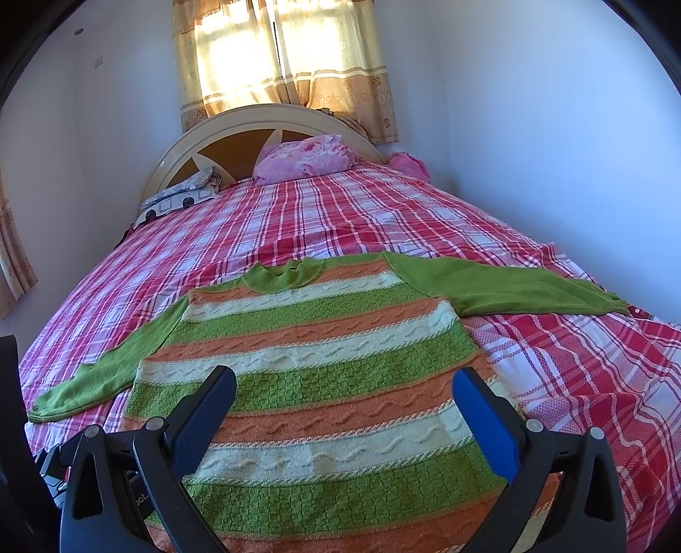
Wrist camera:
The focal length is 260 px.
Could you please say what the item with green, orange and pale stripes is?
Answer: It is a knitted sweater with long green sleeves.
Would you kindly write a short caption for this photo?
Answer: A striped knitted sweater lies spread out on a bed with a plaid cover, in front of a robot gripper.
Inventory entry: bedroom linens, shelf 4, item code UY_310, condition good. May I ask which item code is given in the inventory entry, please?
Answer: UY_310
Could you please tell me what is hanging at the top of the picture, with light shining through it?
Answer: It is a pair of beige and brown patterned curtains.
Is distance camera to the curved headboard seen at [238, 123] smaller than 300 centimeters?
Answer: Yes.
